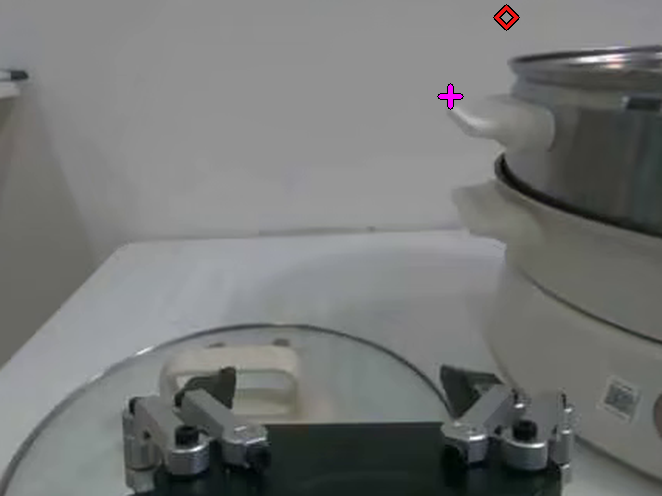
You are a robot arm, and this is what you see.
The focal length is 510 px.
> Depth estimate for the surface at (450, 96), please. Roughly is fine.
605 mm
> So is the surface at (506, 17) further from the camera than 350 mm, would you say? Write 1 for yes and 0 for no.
1
